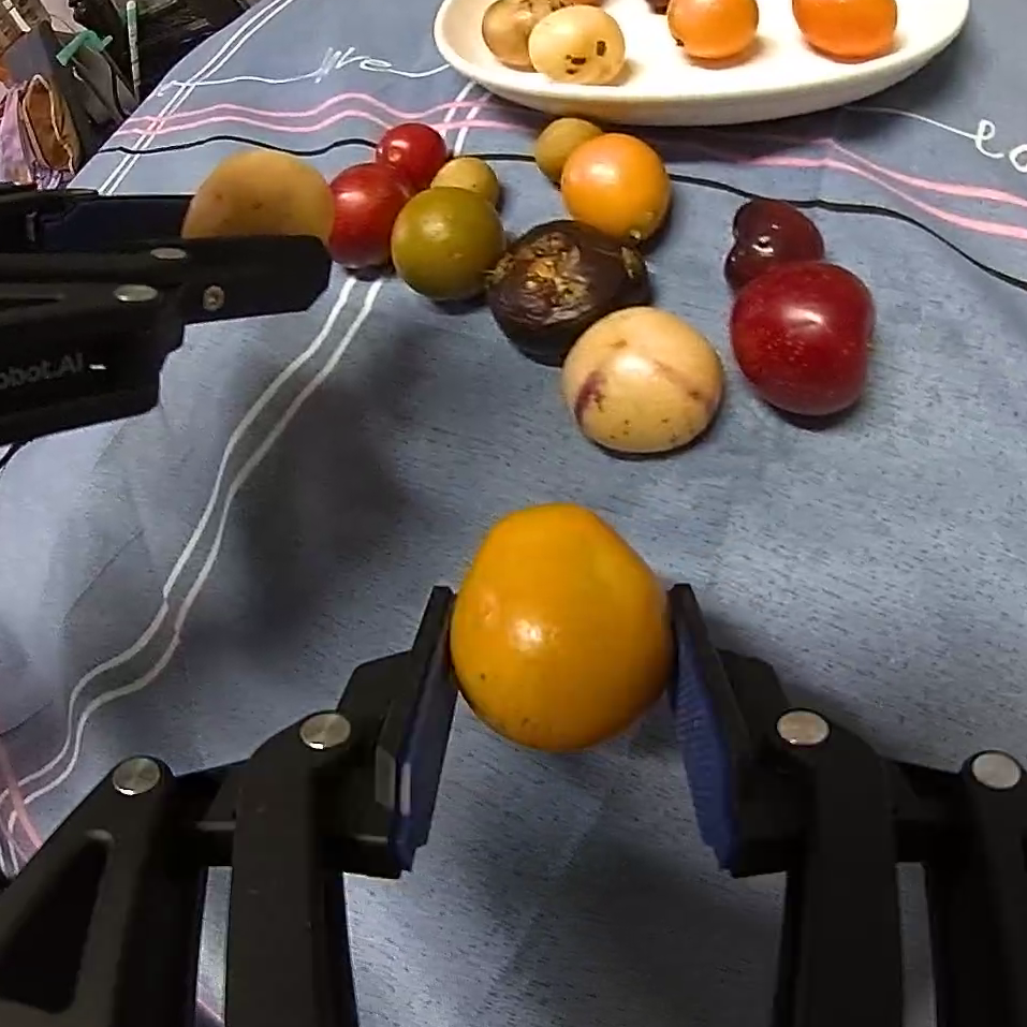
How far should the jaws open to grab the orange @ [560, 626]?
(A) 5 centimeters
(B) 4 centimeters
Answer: (B)
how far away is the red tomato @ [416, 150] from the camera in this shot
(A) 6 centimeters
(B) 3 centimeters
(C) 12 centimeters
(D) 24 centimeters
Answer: (D)
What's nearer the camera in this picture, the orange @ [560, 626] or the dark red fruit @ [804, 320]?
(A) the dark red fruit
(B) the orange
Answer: (B)
